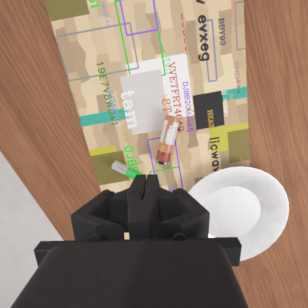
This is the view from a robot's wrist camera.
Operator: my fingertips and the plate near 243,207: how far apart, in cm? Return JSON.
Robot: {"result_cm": 25.1}
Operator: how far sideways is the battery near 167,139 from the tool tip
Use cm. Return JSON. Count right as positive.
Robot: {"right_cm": 2.0}
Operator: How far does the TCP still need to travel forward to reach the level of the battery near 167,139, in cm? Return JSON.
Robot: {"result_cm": 14.1}
